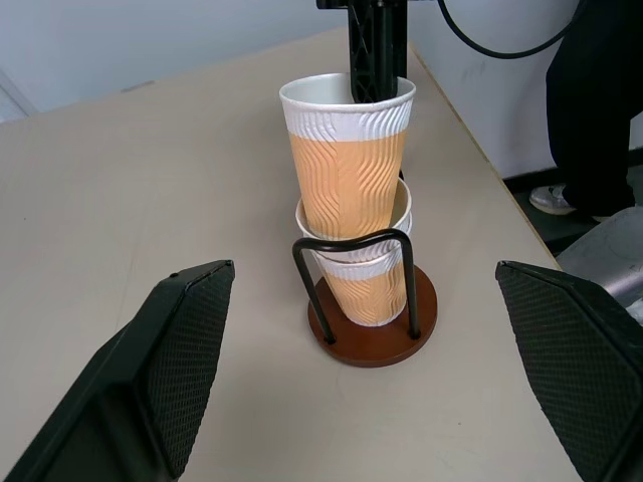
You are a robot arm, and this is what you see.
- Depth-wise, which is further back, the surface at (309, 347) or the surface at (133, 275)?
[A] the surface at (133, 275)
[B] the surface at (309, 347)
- [A]
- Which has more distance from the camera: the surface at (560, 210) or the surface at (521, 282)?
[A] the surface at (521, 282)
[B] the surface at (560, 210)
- [B]
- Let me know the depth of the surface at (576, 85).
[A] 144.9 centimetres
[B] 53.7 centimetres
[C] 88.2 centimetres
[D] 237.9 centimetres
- [C]
